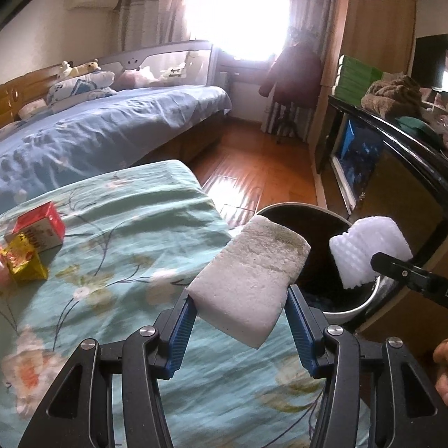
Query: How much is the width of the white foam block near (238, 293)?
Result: ~45 millimeters.
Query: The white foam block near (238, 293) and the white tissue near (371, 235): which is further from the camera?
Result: The white tissue.
